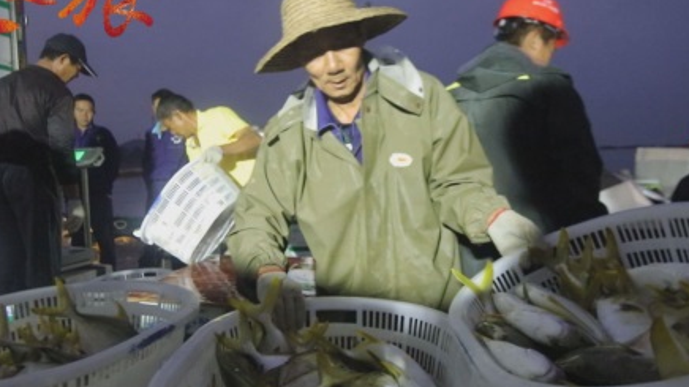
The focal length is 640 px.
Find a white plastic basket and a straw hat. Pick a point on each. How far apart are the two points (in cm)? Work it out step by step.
White plastic basket: at (192, 212), depth ~ 242.0 cm
Straw hat: at (321, 15), depth ~ 166.3 cm
Offset in the image plane ~ 73.4 cm
Depth offset = 242.0 - 166.3 = 75.7 cm
Distance = sqrt(offset in the image plane**2 + depth offset**2) = sqrt(73.4**2 + 75.7**2) = 105.4 cm
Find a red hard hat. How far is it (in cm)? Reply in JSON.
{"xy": [534, 11], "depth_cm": 221.4}
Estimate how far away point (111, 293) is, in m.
1.705
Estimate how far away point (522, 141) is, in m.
2.106
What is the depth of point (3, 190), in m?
3.270
